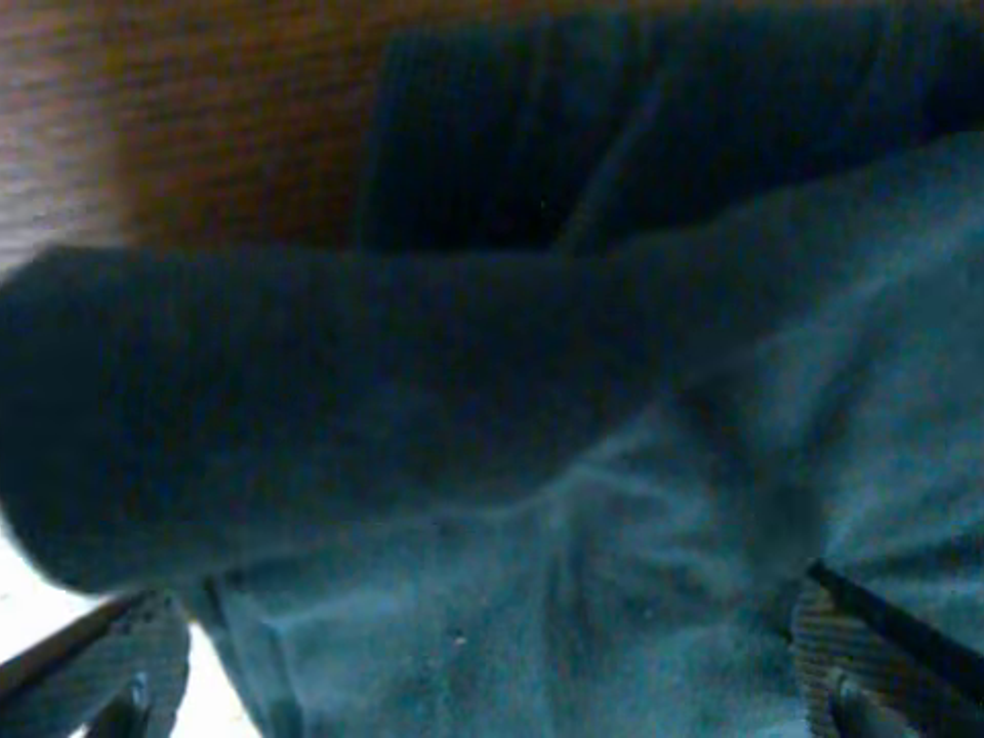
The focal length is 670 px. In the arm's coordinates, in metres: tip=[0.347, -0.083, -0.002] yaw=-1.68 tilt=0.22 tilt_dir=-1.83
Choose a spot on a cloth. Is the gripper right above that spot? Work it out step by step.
Cloth: at (616, 472)
Where the gripper would land: (481, 582)
Offset right in the picture: about 0.019 m
Offset up in the picture: about 0.017 m
Picture right, in the arm's axes = (cos(yaw), sin(yaw)) = (cos(-1.68), sin(-1.68)) = (-0.109, -0.994)
Picture up, in the arm's axes = (-sin(yaw), cos(yaw)) = (0.994, -0.109)
Move = offset right * picture right + offset up * picture up = 0.019 * (-0.109, -0.994) + 0.017 * (0.994, -0.109) = (0.015, -0.021) m
Goal = tip + move = (0.347, -0.083) + (0.015, -0.021) = (0.362, -0.104) m
Length of the move = sqrt(0.015^2 + (-0.021)^2) = 0.026 m
Lined up (within 0.02 m)? 0.026 >= 0.02, so no
